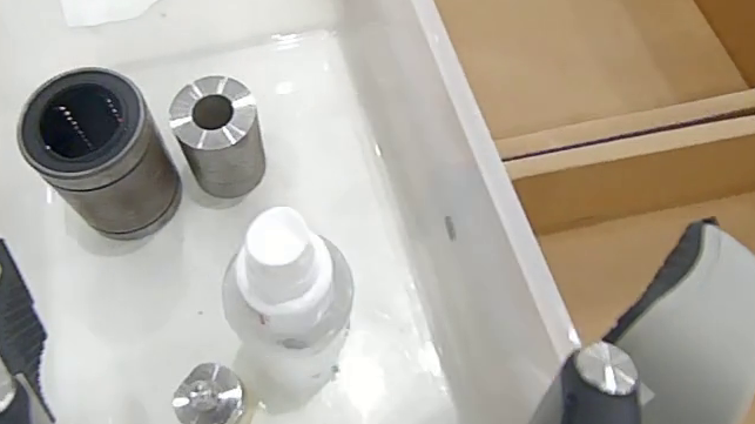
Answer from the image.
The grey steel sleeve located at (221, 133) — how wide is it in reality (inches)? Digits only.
1.4
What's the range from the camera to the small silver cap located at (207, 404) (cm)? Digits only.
20.2
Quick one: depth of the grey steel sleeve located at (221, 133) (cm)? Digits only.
24.2
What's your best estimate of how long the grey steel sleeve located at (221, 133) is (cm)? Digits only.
5.8
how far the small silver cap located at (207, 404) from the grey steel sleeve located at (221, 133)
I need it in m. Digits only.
0.110
